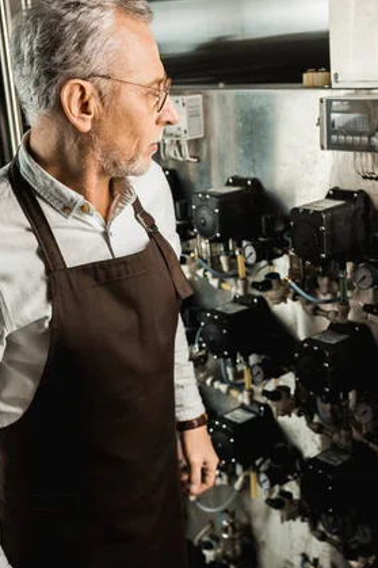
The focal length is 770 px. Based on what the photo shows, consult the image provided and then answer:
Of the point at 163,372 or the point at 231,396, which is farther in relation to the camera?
the point at 231,396

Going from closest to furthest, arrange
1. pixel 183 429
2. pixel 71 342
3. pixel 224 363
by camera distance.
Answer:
pixel 71 342
pixel 183 429
pixel 224 363

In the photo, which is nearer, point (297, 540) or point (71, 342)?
point (71, 342)

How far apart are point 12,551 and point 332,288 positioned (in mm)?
987

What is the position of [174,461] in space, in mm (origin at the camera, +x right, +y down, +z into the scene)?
(-35, 412, 1780)

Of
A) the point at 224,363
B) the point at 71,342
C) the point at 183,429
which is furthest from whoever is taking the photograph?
the point at 224,363

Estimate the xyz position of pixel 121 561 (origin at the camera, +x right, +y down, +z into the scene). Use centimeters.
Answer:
(-15, 61, 166)

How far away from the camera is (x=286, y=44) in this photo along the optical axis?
223 cm

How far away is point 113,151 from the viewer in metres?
1.49

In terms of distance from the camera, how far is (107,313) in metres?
1.50

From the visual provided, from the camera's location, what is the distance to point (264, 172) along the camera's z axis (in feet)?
6.96

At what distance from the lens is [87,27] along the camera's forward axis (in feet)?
4.58

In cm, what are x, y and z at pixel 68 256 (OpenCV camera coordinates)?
(-24, -5, 151)

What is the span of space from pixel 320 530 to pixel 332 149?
108 cm

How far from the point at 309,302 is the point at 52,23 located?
99 cm

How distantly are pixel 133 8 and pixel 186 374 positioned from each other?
894 millimetres

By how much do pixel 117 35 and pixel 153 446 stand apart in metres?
0.85

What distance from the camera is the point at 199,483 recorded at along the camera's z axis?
195 centimetres

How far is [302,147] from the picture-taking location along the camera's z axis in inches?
78.8

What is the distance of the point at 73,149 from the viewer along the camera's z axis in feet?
4.87

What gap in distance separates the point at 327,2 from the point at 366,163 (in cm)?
53

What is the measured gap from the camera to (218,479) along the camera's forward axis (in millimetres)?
2472

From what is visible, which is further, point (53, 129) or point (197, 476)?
point (197, 476)
